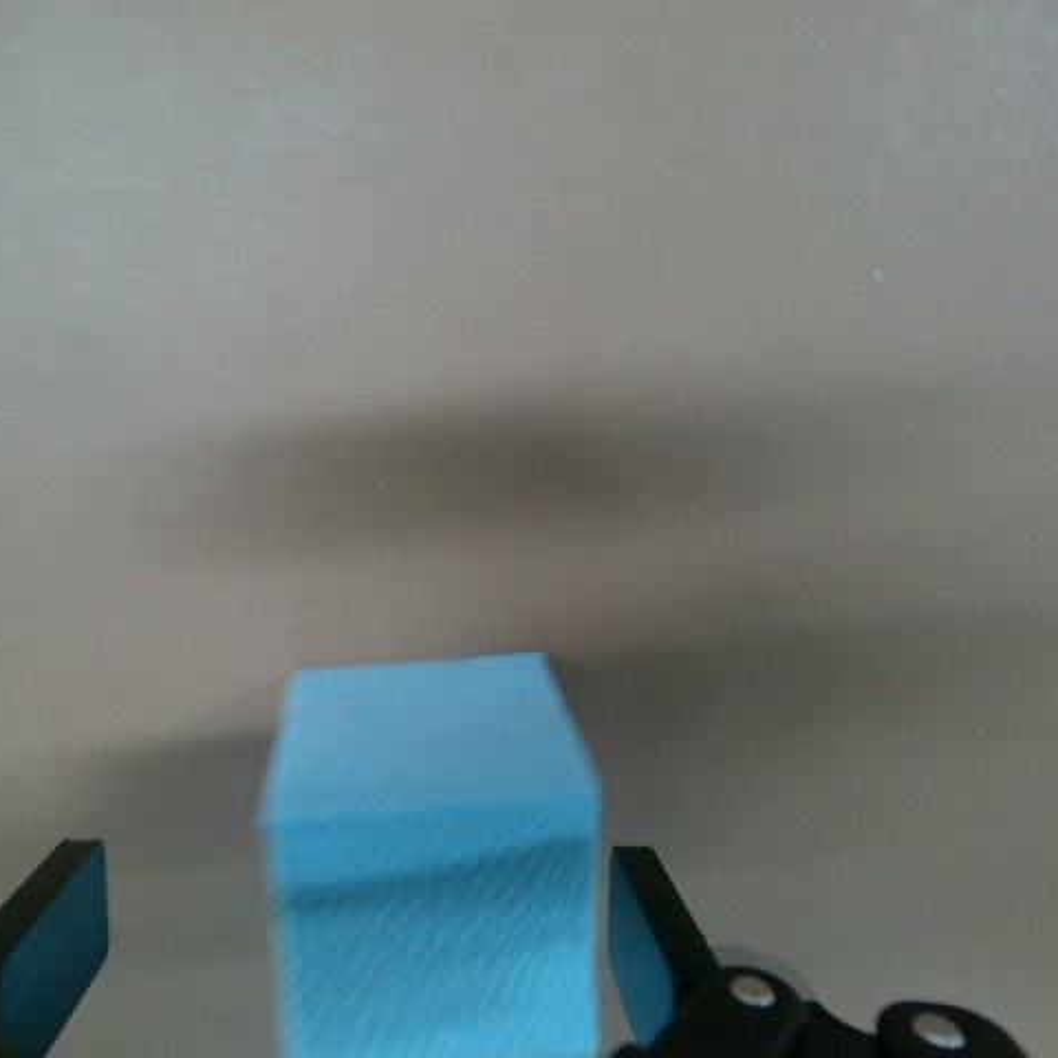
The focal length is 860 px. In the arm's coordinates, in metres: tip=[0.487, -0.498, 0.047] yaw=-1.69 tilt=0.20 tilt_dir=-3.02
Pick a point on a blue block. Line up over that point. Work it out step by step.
Blue block: at (430, 862)
Spot straight below the gripper: (361, 861)
Offset right in the picture ≈ 0.012 m
Offset up in the picture ≈ 0.017 m
Picture right, in the arm's axes = (cos(yaw), sin(yaw)) = (cos(-1.69), sin(-1.69)) = (-0.119, -0.993)
Picture up, in the arm's axes = (-sin(yaw), cos(yaw)) = (0.993, -0.119)
Move = offset right * picture right + offset up * picture up = 0.012 * (-0.119, -0.993) + 0.017 * (0.993, -0.119) = (0.015, -0.014) m
Goal = tip + move = (0.487, -0.498) + (0.015, -0.014) = (0.502, -0.512) m
Distance to move = sqrt(0.015^2 + (-0.014)^2) = 0.021 m
Lined up before the move (within 0.02 m)? 0.021 >= 0.02, so no
